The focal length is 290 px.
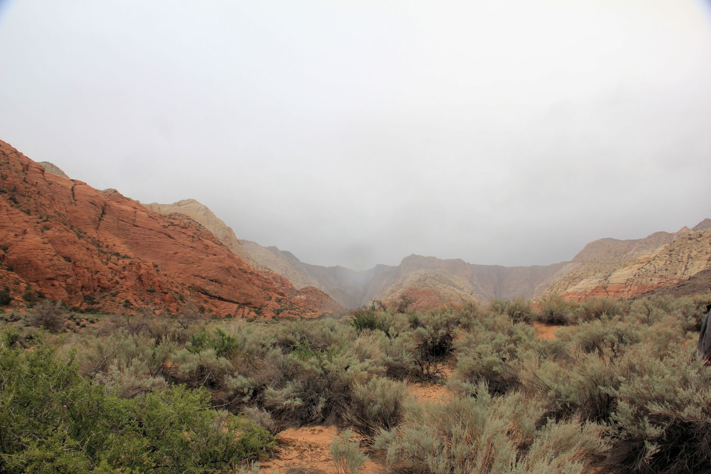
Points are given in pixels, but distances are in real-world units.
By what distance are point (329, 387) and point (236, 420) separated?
1.92 meters

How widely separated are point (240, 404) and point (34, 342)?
104 inches

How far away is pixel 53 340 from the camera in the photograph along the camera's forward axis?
7.17m

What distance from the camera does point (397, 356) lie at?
5.89m

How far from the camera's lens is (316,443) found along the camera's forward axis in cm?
352

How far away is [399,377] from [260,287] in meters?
42.9

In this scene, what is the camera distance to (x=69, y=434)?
78.1 inches

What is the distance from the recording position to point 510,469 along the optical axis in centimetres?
204

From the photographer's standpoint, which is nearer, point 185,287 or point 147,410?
point 147,410

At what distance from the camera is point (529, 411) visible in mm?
2939

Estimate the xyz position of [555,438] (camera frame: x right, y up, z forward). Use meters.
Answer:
(1.66, -1.67, 2.41)

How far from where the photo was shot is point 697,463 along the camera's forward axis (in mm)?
2363

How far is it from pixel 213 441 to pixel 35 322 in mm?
14555

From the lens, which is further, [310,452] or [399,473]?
[310,452]

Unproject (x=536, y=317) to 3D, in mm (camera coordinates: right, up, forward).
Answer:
(6236, -2780, 10031)

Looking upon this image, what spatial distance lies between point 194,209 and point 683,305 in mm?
76219

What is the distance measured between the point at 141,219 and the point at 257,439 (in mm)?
48778

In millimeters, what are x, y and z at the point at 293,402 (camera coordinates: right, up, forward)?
(-859, -2294, 4051)

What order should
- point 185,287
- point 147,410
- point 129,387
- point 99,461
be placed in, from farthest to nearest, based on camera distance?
point 185,287, point 129,387, point 147,410, point 99,461

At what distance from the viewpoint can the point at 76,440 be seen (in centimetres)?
195

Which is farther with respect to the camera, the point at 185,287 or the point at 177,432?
the point at 185,287

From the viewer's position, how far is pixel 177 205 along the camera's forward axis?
227ft

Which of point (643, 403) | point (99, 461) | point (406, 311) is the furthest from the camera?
point (406, 311)
